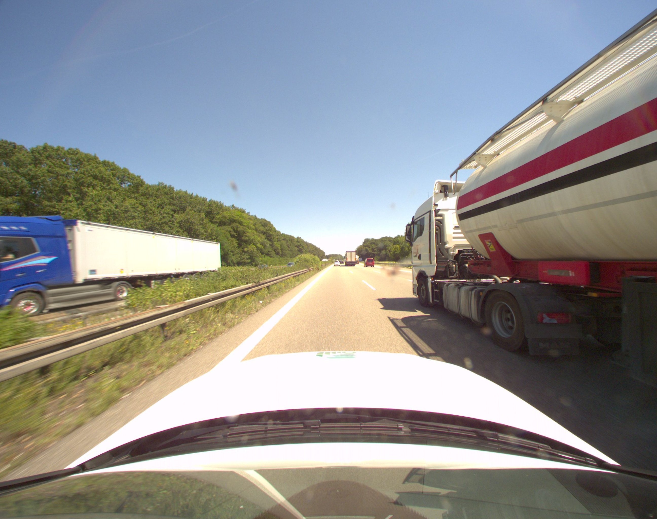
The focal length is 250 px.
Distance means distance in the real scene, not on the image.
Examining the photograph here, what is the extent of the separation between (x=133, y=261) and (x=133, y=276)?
0.80 meters

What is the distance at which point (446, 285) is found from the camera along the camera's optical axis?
249 inches

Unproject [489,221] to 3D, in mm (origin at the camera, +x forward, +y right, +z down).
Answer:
(4476, 2856, -655)

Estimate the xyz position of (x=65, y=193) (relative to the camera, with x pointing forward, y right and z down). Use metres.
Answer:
(37.47, -40.88, -9.73)

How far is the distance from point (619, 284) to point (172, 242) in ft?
68.5

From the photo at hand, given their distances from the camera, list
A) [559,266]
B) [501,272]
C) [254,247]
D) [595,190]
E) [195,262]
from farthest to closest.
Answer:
[254,247], [195,262], [501,272], [559,266], [595,190]

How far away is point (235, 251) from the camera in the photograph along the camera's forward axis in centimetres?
6942

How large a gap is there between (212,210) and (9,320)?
255ft

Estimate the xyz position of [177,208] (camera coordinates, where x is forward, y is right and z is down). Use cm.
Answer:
(6296, -3992, -1243)

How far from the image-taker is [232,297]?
7.44 metres

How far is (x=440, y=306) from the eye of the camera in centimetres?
665

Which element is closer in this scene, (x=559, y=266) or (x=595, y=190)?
(x=595, y=190)

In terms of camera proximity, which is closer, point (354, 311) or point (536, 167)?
point (536, 167)

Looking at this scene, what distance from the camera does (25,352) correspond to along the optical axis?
253cm

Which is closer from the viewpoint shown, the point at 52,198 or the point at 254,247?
the point at 52,198

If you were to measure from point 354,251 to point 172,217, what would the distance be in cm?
4090

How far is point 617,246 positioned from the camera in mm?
2771

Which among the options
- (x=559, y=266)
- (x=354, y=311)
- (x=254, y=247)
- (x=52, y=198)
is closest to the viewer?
(x=559, y=266)

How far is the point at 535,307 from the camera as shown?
11.3ft

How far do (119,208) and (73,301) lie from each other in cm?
3223

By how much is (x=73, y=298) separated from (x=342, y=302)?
12.0 metres

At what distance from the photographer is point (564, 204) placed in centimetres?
305

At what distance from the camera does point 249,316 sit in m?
6.66
